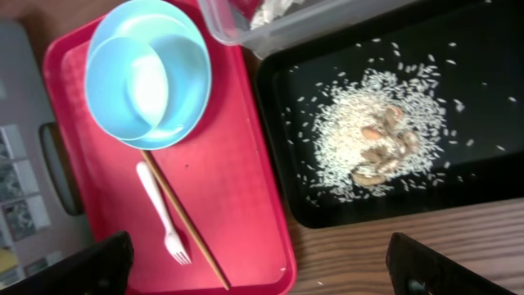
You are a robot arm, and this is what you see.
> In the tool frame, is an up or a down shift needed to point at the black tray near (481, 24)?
up
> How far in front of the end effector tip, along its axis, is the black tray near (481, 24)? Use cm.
19.9
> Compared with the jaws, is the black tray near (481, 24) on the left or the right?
right
